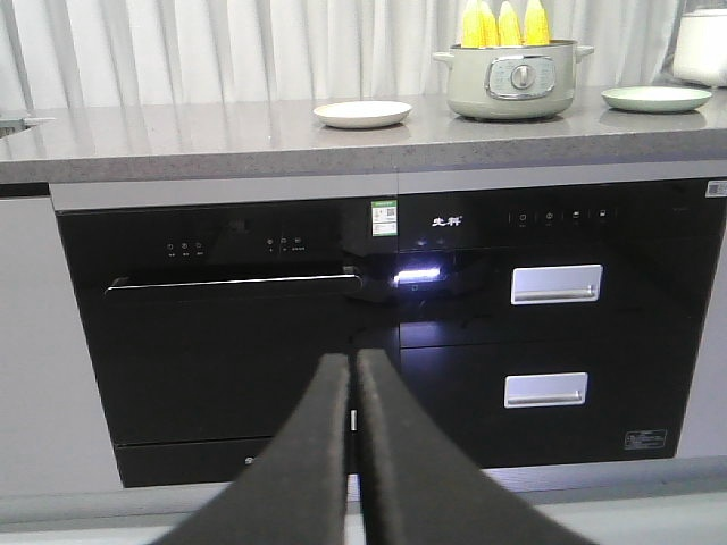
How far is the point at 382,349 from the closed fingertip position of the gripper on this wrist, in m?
0.975

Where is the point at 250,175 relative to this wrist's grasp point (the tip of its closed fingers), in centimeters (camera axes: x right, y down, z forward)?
(-16.9, -15.5, 82.4)

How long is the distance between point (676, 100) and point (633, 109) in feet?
0.237

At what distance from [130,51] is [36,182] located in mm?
672

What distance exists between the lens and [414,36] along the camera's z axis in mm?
1466

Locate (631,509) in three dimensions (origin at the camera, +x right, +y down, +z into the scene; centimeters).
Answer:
(60.4, 56.0, 122.4)

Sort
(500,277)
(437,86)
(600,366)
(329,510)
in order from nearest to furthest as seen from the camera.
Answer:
1. (329,510)
2. (500,277)
3. (600,366)
4. (437,86)

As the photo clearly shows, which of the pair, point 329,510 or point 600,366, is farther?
point 600,366

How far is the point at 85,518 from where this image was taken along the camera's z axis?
1.219 metres

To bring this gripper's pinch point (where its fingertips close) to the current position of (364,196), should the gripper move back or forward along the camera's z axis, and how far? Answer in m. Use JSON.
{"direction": "forward", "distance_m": 0.847}

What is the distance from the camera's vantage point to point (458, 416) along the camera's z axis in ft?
3.797

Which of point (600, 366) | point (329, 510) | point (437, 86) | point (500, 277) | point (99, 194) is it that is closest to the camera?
point (329, 510)

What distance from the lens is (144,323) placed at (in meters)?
1.031

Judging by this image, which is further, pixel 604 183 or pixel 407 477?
pixel 604 183

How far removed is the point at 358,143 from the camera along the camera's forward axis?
947 mm

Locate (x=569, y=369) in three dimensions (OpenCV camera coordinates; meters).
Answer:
(0.434, 0.237, 1.122)

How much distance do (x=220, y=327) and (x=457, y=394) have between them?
19.18 inches

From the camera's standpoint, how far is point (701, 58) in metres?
1.347

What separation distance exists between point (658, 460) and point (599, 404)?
0.218 meters

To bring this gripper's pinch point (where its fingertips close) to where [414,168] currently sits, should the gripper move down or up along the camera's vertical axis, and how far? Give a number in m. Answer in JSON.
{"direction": "up", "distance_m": 0.167}

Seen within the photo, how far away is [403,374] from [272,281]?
0.329 meters

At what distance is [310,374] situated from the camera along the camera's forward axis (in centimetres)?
109.5

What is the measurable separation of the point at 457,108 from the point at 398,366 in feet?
1.693

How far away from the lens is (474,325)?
107.4cm

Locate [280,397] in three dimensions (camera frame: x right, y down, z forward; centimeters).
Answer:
(-14.0, 29.3, 111.4)

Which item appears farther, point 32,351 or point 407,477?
point 32,351

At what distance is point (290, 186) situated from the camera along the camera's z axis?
0.955 metres
